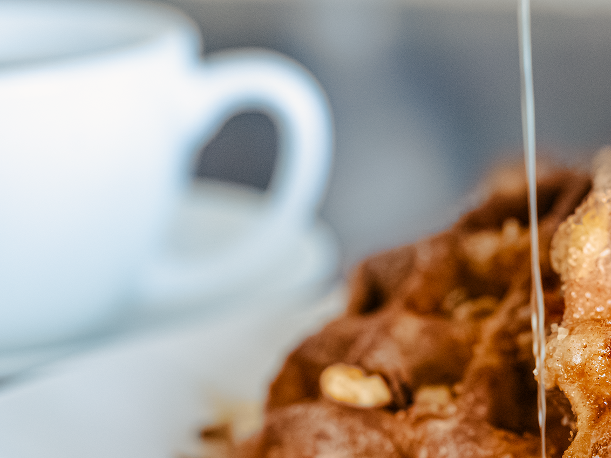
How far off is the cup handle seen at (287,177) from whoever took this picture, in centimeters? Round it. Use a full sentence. The estimated depth of the cup handle seen at (287,177) from the camera is 35 centimeters.
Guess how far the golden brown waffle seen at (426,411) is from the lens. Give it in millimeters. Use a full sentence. In camera coordinates, the golden brown waffle seen at (426,411) has a depth of 230 millimeters.
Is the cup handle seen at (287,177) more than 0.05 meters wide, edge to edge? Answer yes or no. no
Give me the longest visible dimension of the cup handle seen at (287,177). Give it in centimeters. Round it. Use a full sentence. The longest measurement of the cup handle seen at (287,177) is around 5 centimeters.
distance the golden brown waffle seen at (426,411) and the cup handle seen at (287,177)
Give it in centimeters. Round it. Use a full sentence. Between the golden brown waffle seen at (426,411) and the cup handle seen at (287,177), the distance is 13 centimeters.
